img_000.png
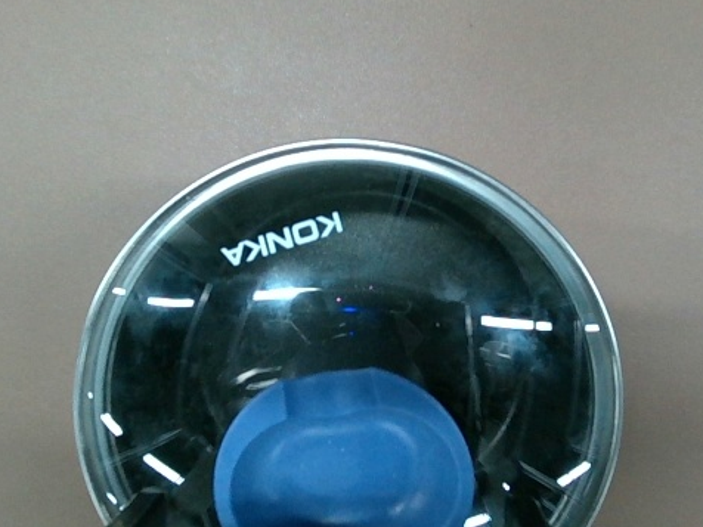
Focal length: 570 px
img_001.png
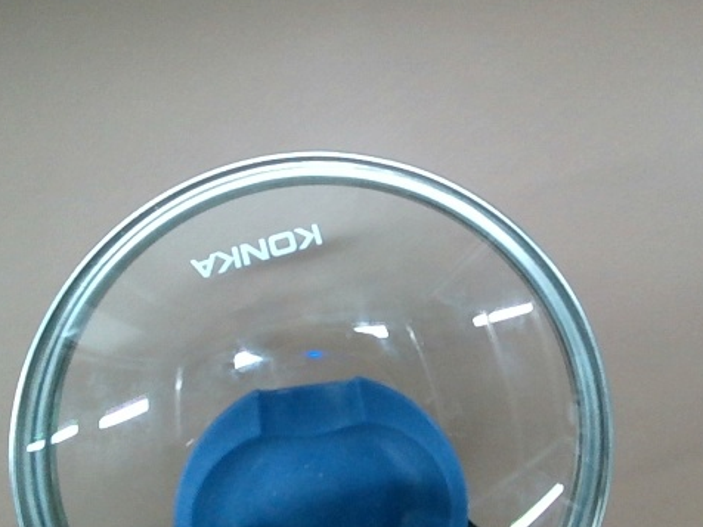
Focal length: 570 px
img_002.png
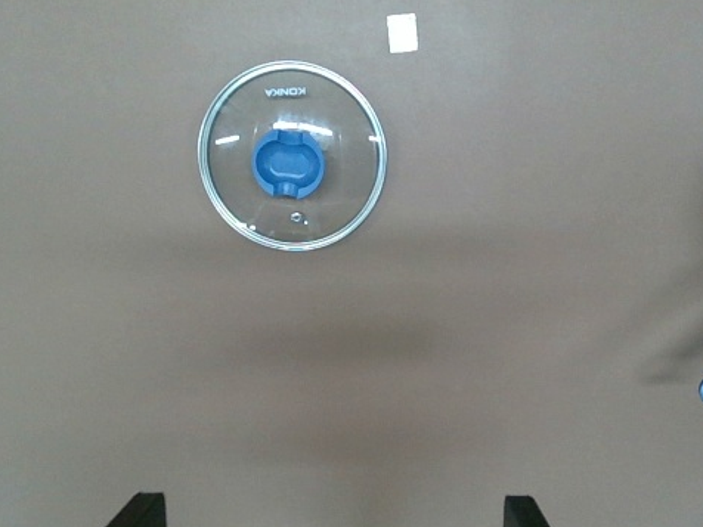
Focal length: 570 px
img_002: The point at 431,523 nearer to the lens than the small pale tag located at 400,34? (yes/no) No
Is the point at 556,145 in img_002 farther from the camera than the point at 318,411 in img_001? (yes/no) Yes
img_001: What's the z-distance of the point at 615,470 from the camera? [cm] 32.5
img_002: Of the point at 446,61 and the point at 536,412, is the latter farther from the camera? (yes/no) Yes
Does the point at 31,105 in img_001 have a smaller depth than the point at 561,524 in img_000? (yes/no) No
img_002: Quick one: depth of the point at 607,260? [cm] 56.0
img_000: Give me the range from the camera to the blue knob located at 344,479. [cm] 13.1
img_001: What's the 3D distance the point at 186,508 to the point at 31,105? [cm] 27.5
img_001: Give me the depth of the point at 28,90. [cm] 30.9
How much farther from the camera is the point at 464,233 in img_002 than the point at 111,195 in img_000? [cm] 29.4
